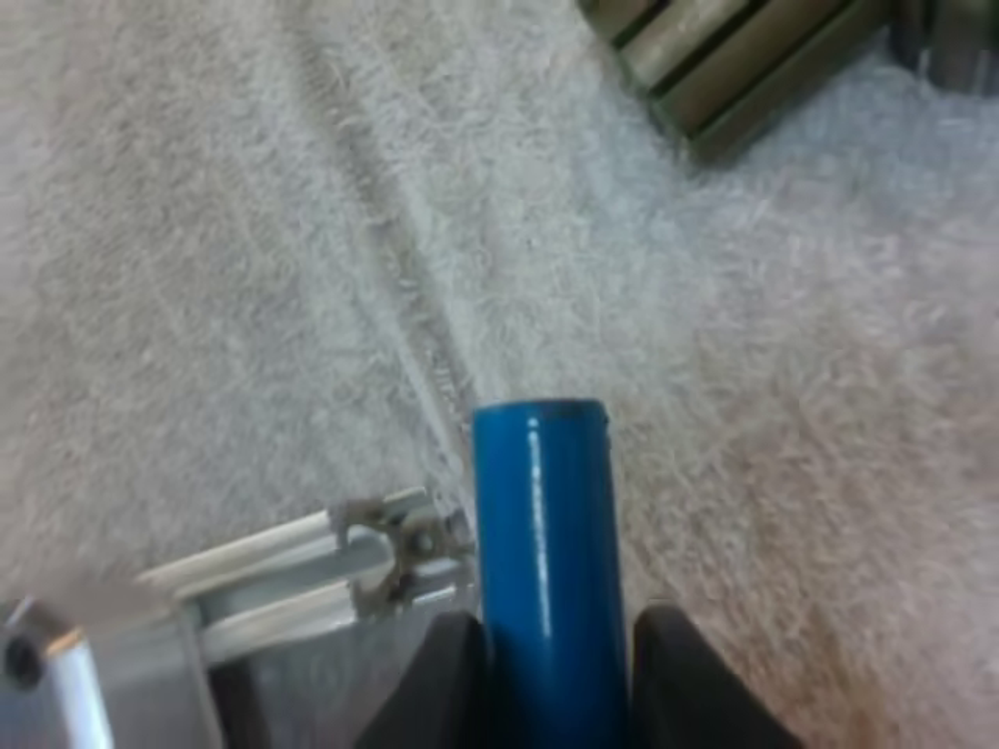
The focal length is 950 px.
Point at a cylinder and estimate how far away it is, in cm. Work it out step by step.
Pixel: (553, 617)
Opposite edges: (482, 579), (618, 572)
Apparent size = √((618 - 482)² + (579 - 572)²) = 136 px
Actual size ≈ 1.5 cm
Distance from the camera = focal length × actual size / apparent size = 950 × 1.5 / 136 = 10.5 cm
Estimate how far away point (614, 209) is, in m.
0.199
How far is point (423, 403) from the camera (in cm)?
21.5
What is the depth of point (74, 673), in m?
0.181
